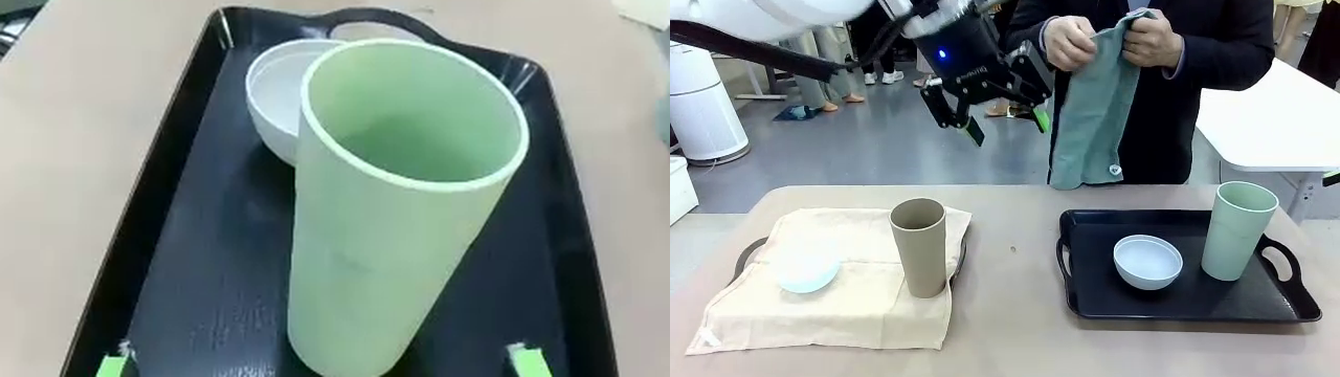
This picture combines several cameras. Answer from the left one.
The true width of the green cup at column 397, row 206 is 7.4 cm.
